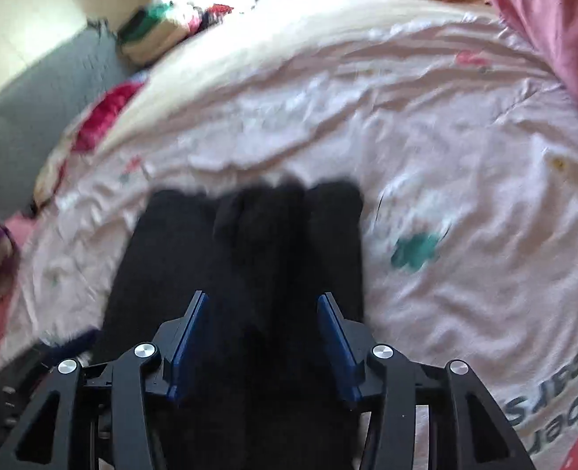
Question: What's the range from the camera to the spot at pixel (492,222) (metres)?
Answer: about 0.146 metres

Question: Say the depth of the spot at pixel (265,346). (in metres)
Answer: about 0.129 metres

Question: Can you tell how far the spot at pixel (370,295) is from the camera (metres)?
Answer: about 0.163 metres

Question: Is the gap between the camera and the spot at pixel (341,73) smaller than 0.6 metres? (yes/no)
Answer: yes

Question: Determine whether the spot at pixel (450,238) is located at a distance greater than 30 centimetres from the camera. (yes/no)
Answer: no

